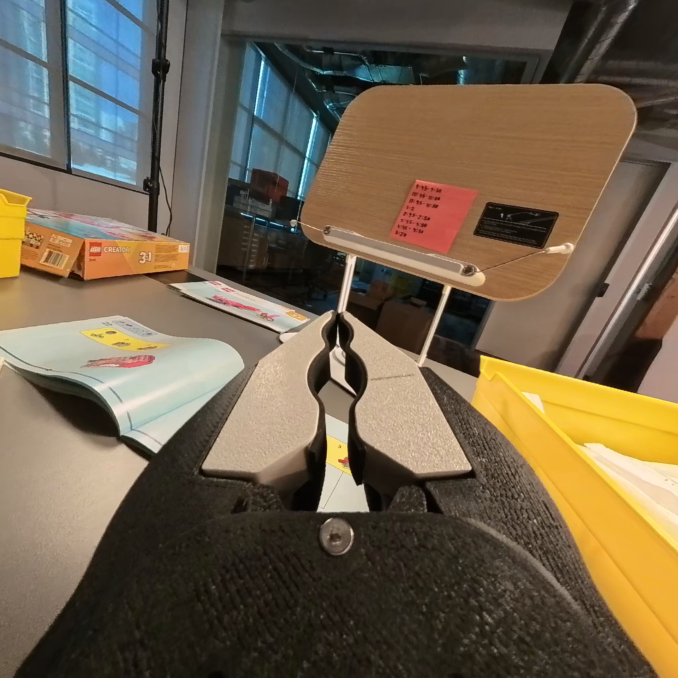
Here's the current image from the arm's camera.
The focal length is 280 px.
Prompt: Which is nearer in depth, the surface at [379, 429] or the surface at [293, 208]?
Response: surface at [379, 429]

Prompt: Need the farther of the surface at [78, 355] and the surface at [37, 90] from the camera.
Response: surface at [37, 90]

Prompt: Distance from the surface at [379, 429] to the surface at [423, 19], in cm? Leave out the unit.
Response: 331.0

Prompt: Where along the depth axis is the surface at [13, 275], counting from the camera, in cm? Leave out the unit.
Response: 36.4

